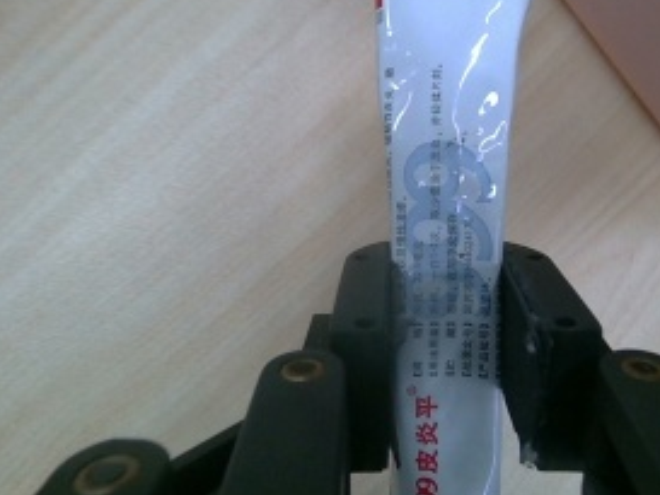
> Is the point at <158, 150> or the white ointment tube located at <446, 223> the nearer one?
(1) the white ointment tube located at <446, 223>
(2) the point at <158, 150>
(1) the white ointment tube located at <446, 223>
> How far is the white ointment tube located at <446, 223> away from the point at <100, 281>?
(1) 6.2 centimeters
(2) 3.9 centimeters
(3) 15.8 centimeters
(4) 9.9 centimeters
(4) 9.9 centimeters
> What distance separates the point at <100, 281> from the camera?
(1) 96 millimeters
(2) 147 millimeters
(2) 147 millimeters
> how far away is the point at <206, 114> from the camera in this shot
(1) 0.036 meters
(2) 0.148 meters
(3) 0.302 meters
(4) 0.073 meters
(2) 0.148 meters
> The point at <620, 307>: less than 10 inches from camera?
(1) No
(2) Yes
(2) Yes
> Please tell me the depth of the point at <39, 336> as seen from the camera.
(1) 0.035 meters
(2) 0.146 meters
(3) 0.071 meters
(2) 0.146 meters
